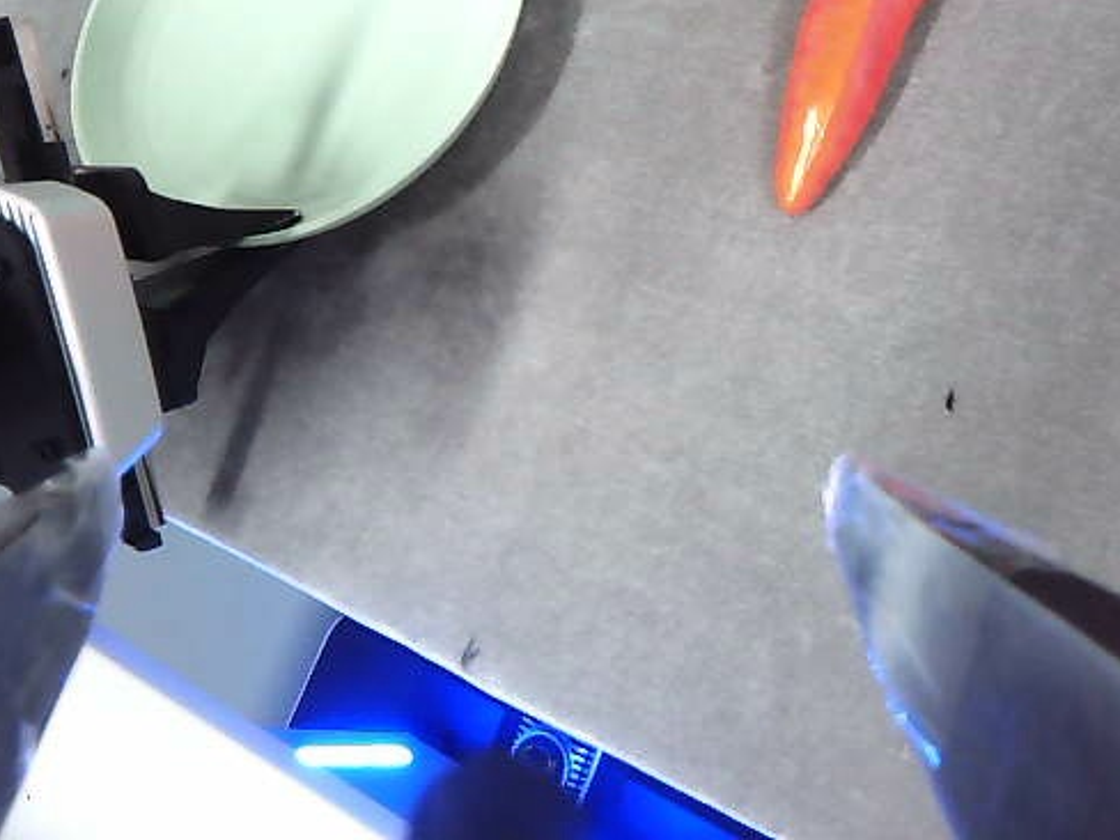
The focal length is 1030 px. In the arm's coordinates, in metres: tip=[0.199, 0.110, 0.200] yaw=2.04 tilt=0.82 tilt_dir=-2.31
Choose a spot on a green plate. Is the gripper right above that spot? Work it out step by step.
Green plate: at (297, 30)
Spot straight below the gripper: (707, 608)
Gap right in the image ≈ -0.150 m
Gap up in the image ≈ 0.228 m
Image right, in the arm's axes = (cos(yaw), sin(yaw)) = (cos(2.04), sin(2.04)) = (-0.452, 0.892)
Image up, in the arm's axes = (-sin(yaw), cos(yaw)) = (-0.892, -0.452)
Move = gap right · image right + gap up · image up = -0.150 · (-0.452, 0.892) + 0.228 · (-0.892, -0.452) = (-0.136, -0.237) m
New position = tip + move = (0.199, 0.110) + (-0.136, -0.237) = (0.063, -0.127) m
Length of the move = √((-0.136)² + (-0.237)²) = 0.273 m
Lined up (within 0.02 m)? 0.273 ≥ 0.02, so no
